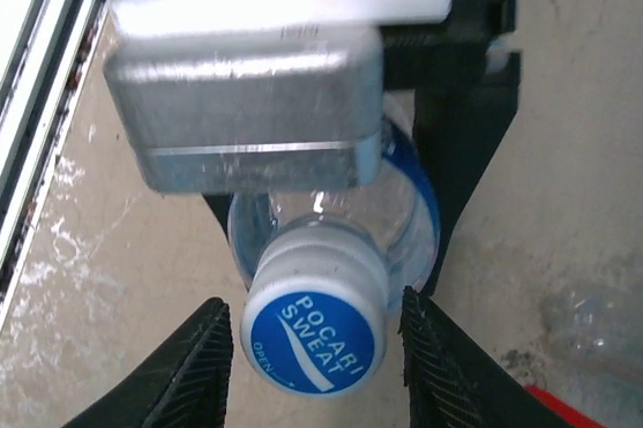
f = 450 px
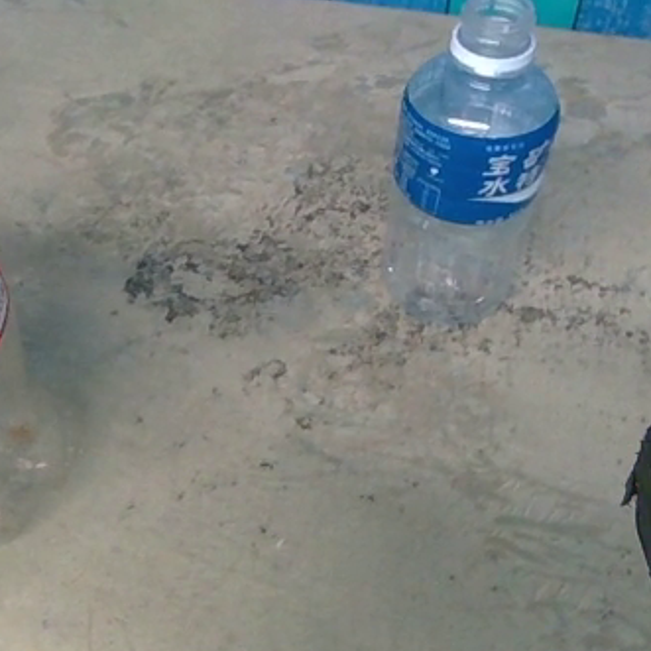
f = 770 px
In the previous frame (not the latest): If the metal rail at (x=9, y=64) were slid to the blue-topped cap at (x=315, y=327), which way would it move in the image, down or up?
Down
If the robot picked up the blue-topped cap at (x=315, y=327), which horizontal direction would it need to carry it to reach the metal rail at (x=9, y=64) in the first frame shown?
Left
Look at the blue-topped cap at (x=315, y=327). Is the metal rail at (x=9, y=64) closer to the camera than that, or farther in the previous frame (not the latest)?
Farther
